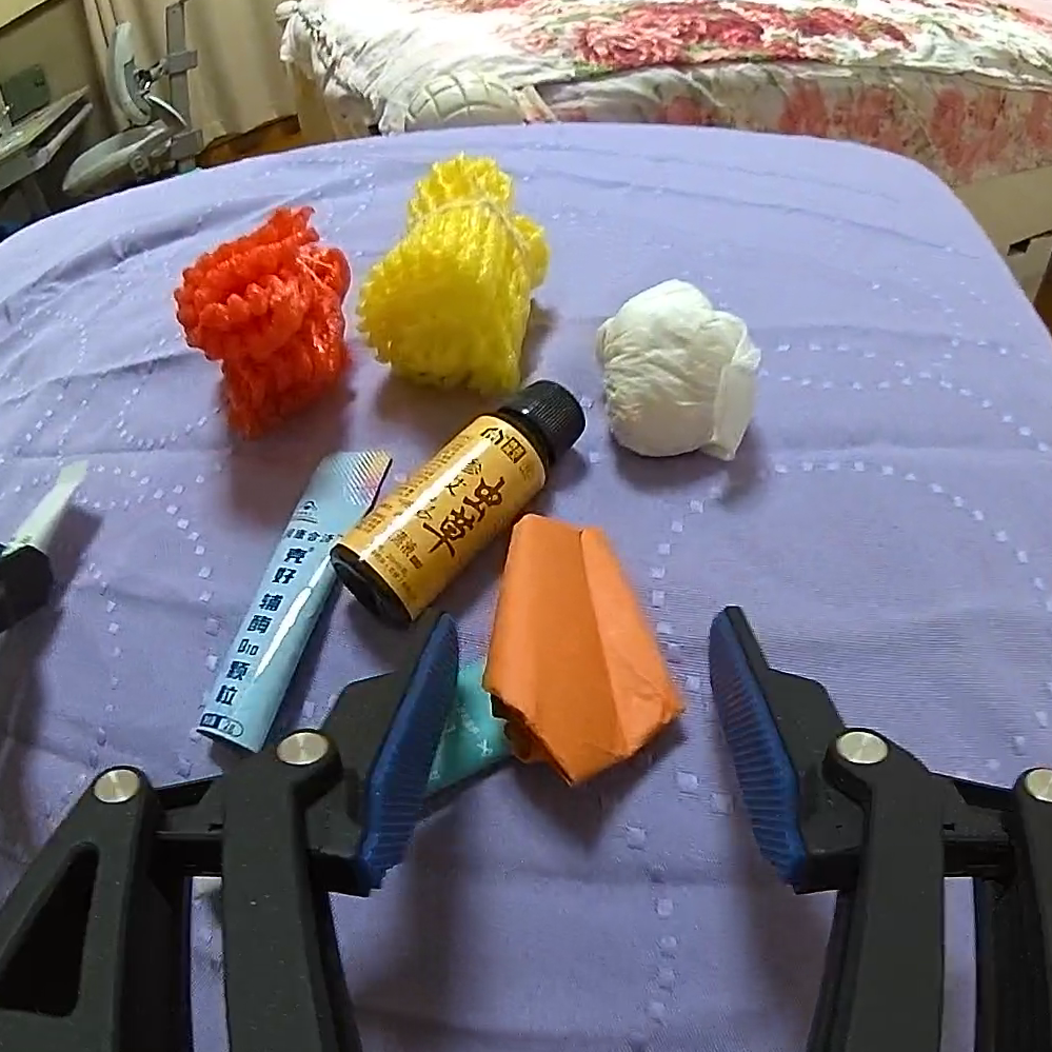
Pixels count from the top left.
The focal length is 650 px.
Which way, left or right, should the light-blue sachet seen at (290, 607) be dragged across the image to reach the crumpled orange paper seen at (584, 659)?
Right.
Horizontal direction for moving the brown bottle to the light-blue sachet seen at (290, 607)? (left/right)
Left.
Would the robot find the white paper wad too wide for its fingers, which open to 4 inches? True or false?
False.
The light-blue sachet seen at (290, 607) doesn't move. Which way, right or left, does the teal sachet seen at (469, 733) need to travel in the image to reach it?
Left.
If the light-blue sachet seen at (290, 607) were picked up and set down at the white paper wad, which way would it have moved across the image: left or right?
Right.
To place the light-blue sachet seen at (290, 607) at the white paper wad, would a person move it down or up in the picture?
Up.
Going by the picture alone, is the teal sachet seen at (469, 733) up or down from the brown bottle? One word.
Down.
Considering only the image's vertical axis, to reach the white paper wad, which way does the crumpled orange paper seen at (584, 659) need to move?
Up.
